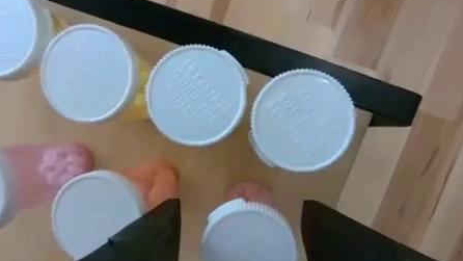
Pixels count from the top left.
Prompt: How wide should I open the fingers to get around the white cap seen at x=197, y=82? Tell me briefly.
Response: 2.6 cm, roughly.

